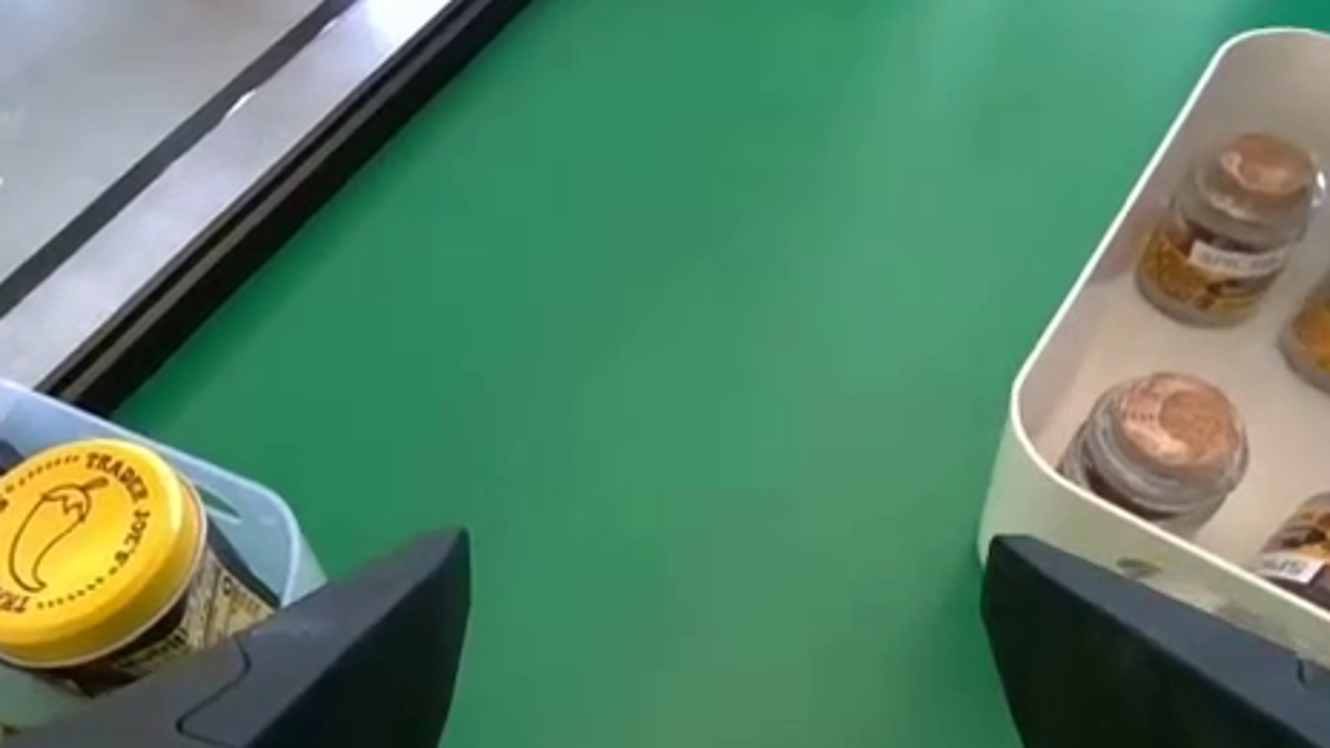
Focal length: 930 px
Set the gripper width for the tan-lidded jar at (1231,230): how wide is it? roughly 4.0 centimeters
